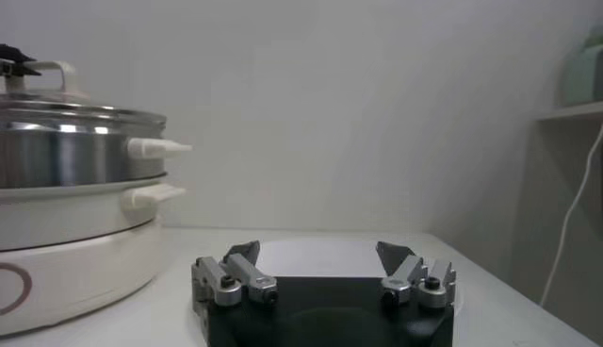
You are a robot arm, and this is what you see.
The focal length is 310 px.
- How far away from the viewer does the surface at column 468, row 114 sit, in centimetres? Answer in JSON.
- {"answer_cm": 71.9}
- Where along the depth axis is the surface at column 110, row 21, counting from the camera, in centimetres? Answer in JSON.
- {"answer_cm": 68.0}
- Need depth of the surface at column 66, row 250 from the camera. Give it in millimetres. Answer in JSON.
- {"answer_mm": 309}
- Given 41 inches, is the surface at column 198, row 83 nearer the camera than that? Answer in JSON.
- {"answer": true}
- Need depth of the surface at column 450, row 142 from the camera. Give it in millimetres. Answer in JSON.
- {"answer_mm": 725}
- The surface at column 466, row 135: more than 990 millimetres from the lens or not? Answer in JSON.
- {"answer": false}
